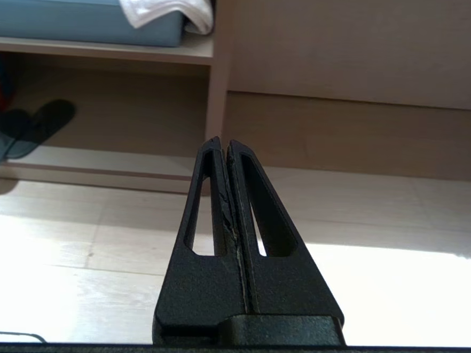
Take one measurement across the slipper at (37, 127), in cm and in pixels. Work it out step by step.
Actual size ≈ 25.7 cm
Opposite edges: (7, 152), (70, 102)
Apparent size = √((70 − 7)² + (152 − 102)²) = 80 px
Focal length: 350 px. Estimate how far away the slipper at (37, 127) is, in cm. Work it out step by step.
Depth = focal length × actual size / apparent size = 350 × 25.7 / 80 = 112.4 cm
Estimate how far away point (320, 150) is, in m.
1.145
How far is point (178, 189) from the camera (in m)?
0.985
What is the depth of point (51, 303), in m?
0.766
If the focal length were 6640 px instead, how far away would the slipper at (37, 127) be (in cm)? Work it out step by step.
Depth = focal length × actual size / apparent size = 6640 × 25.7 / 80 = 2133.1 cm
